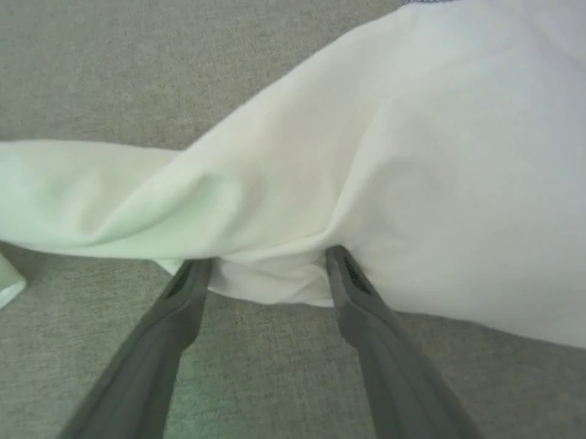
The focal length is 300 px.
(1) Work out how far the garment at [441, 183] is from the spot at [309, 146].
A. 22 millimeters
B. 45 millimeters
Solution: B.
(2) Any idea how far the spot at [334, 361] is from the spot at [155, 227]?
A. 69 millimeters
B. 123 millimeters
Solution: A.
(3) Where along the depth axis is the spot at [155, 227], counting from the camera?
A. 91 millimeters
B. 164 millimeters
Solution: A.
(4) Less than 80 millimeters between the lens and the garment at [441, 183]?
A. No
B. Yes
Solution: A.
(5) I'd like the distance from the camera to the spot at [273, 369].
A. 57 millimeters
B. 93 millimeters
C. 35 millimeters
Solution: B.
(6) Quick one: depth of the spot at [309, 146]?
A. 102 millimeters
B. 190 millimeters
Solution: A.
(7) How far from the spot at [60, 341] is the spot at [554, 368]?
A. 79 millimeters
B. 159 millimeters
Solution: B.
